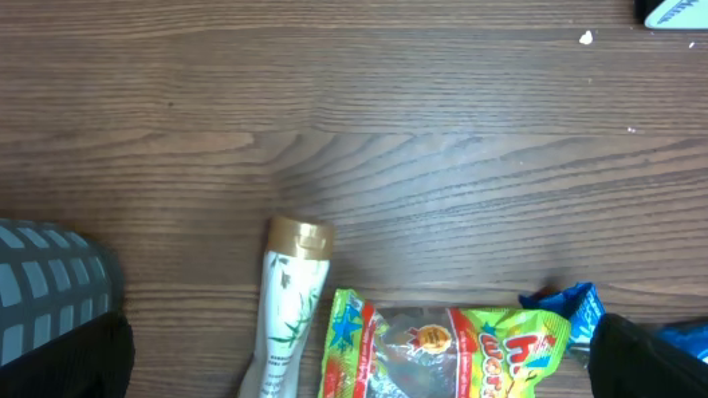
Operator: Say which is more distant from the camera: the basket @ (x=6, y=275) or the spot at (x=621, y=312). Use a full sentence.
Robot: Of the two, the basket @ (x=6, y=275) and the spot at (x=621, y=312), the farther is the spot at (x=621, y=312).
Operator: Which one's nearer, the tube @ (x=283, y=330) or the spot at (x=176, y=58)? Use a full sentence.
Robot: Between the tube @ (x=283, y=330) and the spot at (x=176, y=58), the one more in the foreground is the tube @ (x=283, y=330).
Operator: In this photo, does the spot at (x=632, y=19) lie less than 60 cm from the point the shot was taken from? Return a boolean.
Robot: True
